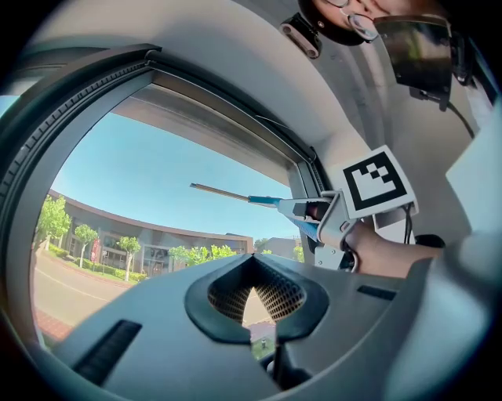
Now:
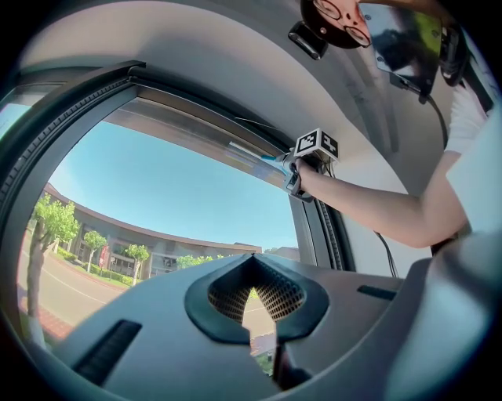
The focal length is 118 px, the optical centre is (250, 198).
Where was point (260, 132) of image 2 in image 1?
[273, 129]
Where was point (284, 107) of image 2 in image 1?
[298, 106]
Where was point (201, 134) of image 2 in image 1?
[211, 125]
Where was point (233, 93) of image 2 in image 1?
[248, 85]
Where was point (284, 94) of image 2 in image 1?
[300, 93]
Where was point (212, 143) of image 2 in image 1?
[222, 136]
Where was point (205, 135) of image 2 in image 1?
[215, 126]
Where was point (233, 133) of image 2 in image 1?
[244, 127]
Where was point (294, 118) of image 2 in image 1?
[306, 117]
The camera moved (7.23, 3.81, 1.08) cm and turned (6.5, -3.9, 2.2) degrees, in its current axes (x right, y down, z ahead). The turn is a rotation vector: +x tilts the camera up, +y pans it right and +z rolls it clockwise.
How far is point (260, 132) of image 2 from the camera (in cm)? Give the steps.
In image 1: (273, 129)
Lens distortion: too large to triangulate
Estimated depth ≈ 46.1 cm
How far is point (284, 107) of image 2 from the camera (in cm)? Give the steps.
In image 1: (298, 106)
Lens distortion: too large to triangulate
Estimated depth ≈ 42.7 cm
